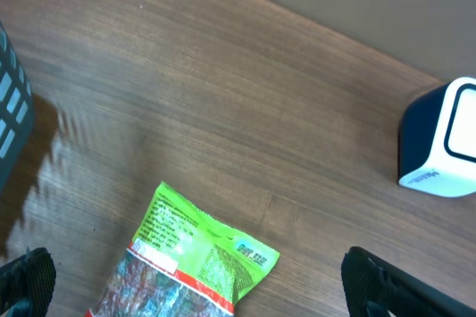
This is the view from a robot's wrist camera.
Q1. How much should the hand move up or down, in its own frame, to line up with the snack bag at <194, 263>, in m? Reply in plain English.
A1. Move 0.13 meters down.

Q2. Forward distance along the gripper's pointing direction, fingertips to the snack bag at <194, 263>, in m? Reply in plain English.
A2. Close to 0.13 meters.

